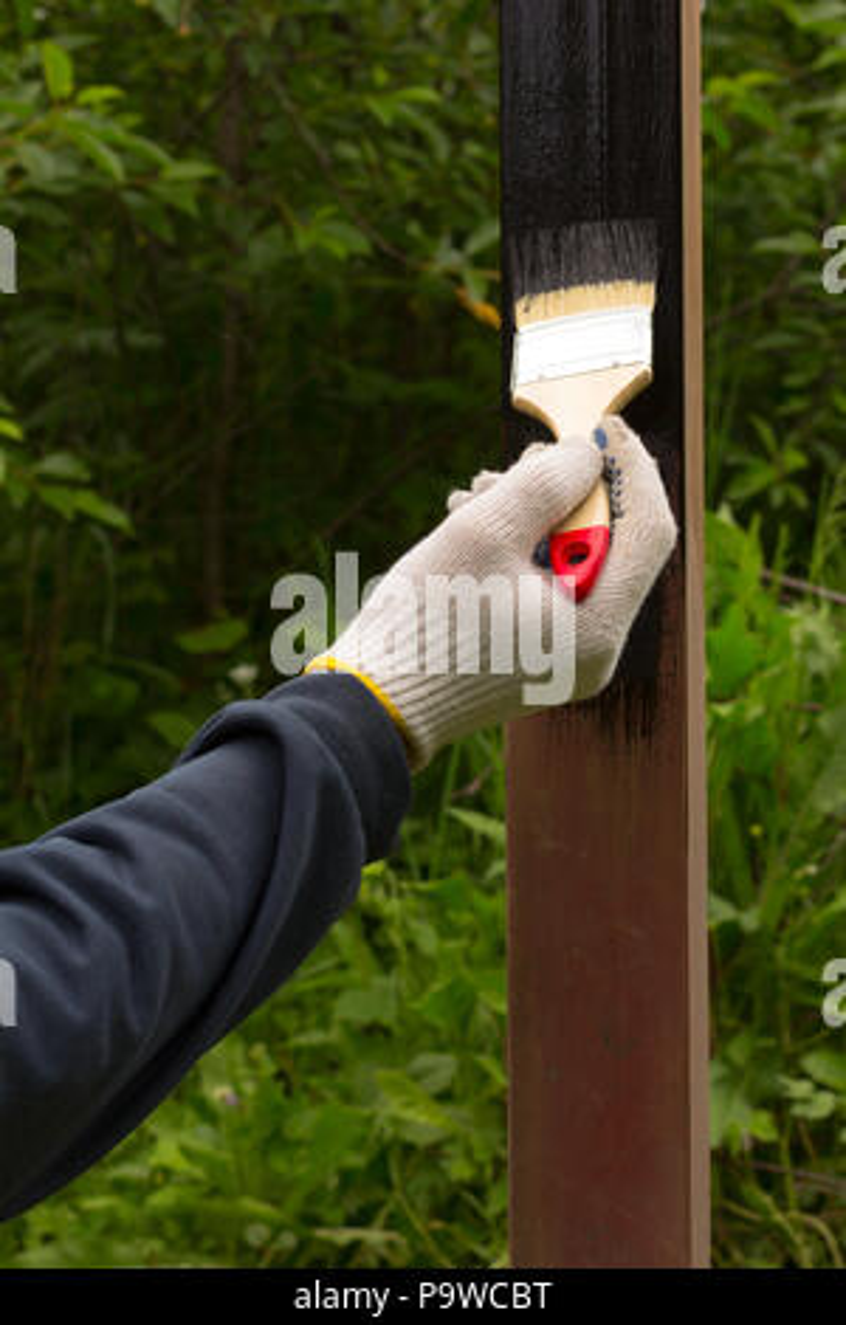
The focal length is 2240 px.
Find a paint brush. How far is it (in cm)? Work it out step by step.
Location: (582, 350)
Edges: (576, 599), (585, 224)
Size in the image = √((585 − 576)² + (599 − 224)²) = 375 px
True size ≈ 20.2 cm
Distance = focal length × true size ÷ size in the image = 2240 × 20.2 ÷ 375 = 120.7 cm
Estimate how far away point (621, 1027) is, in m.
1.225
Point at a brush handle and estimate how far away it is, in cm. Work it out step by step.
Location: (582, 421)
Edges: (579, 601), (585, 373)
Size in the image = √((585 − 579)² + (601 − 373)²) = 228 px
True size ≈ 12.1 cm
Distance = focal length × true size ÷ size in the image = 2240 × 12.1 ÷ 228 = 118.9 cm
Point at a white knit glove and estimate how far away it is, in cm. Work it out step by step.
Location: (517, 601)
Edges: (384, 706), (655, 466)
Size in the image = √((655 − 384)² + (706 − 466)²) = 362 px
True size ≈ 17.9 cm
Distance = focal length × true size ÷ size in the image = 2240 × 17.9 ÷ 362 = 110.8 cm
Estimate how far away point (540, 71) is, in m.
1.241
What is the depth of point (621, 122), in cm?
120.6
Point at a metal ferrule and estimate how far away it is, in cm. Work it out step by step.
Location: (582, 345)
Edges: (514, 359), (650, 328)
Size in the image = √((650 − 514)² + (359 − 328)²) = 139 px
True size ≈ 7.5 cm
Distance = focal length × true size ÷ size in the image = 2240 × 7.5 ÷ 139 = 120.9 cm
